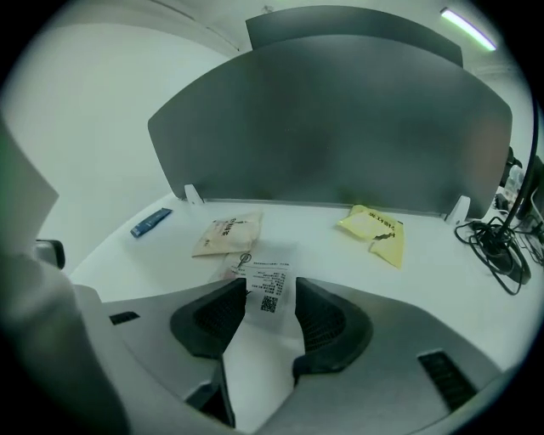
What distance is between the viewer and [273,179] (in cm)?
21.1

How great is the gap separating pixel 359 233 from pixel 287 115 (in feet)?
0.570

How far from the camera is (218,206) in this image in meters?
0.275

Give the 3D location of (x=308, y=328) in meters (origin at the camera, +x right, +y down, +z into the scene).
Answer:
(0.028, 0.086, 0.076)

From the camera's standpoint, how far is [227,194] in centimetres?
26.4

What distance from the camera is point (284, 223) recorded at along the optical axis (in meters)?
0.194

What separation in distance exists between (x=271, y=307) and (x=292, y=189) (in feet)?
0.560

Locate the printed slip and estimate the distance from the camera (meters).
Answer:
(269, 279), 0.123 meters

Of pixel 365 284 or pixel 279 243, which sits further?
pixel 279 243

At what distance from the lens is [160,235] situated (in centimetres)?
21.7

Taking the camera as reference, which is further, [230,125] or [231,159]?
[231,159]

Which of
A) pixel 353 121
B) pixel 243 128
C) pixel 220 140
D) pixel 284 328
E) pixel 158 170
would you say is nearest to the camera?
pixel 284 328

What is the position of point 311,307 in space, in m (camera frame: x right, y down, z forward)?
(0.028, 0.065, 0.077)

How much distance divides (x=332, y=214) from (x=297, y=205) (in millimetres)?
65

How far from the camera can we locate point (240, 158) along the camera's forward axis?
0.203m

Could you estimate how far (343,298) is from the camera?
61 millimetres

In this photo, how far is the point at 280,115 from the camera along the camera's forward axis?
14.5 centimetres

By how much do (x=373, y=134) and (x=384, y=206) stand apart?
0.118 metres
